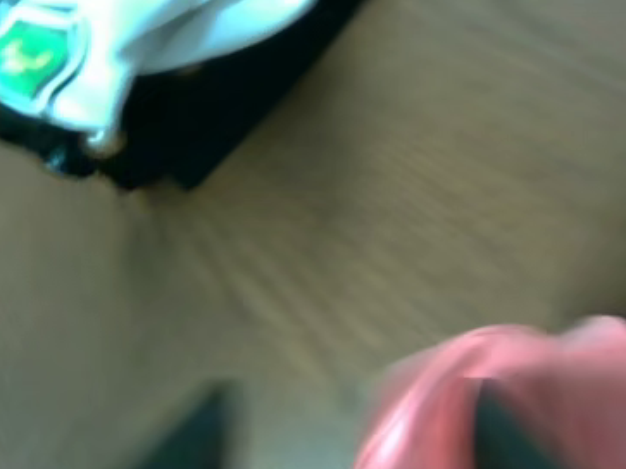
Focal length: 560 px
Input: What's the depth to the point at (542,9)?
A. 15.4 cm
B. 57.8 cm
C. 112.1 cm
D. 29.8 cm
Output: D. 29.8 cm
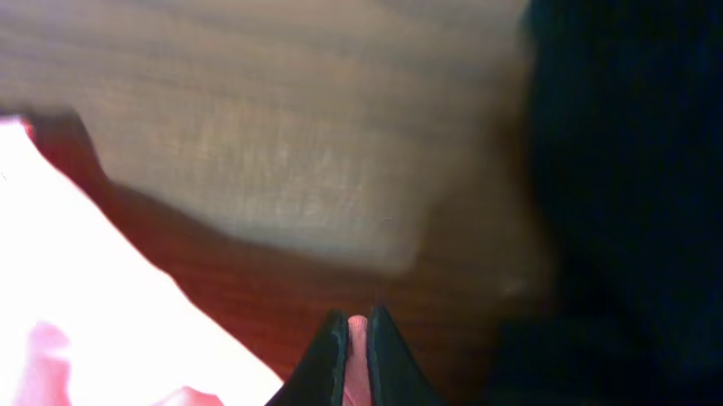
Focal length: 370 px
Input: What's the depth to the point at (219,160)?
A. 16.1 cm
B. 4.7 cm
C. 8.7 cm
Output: A. 16.1 cm
